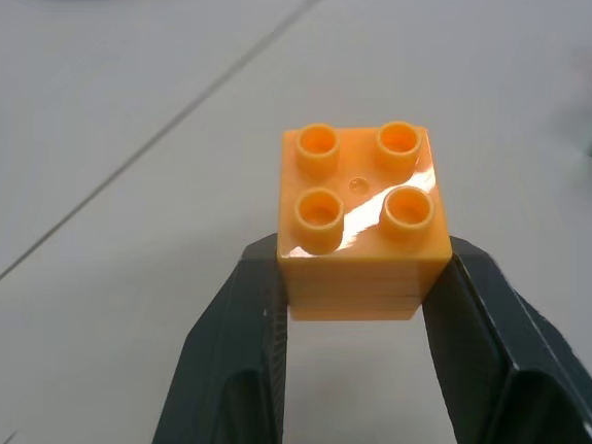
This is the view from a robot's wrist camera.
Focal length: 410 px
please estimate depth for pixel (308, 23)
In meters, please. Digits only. 0.289
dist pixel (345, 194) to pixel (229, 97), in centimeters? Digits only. 17.8
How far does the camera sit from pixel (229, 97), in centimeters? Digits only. 24.0
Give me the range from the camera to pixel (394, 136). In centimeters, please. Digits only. 8.6
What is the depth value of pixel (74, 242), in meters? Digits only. 0.181
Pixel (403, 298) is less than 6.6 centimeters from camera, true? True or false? false
